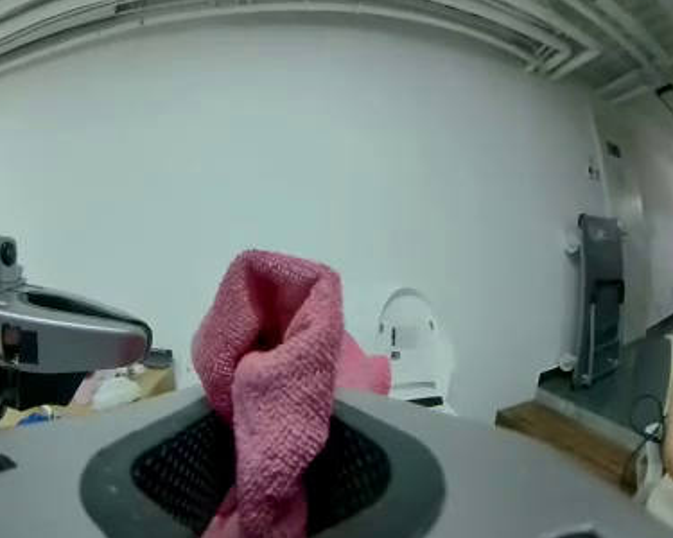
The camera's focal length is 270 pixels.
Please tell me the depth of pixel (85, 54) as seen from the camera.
Pixel (85, 54) sits about 89.9 centimetres away.

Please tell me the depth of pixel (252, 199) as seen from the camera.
Pixel (252, 199) sits about 120.8 centimetres away.

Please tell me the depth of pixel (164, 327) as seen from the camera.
Pixel (164, 327) sits about 111.0 centimetres away.

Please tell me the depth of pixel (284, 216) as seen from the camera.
Pixel (284, 216) sits about 125.0 centimetres away.

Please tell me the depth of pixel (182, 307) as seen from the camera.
Pixel (182, 307) sits about 113.3 centimetres away.

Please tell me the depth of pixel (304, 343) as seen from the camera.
Pixel (304, 343) sits about 7.3 centimetres away.

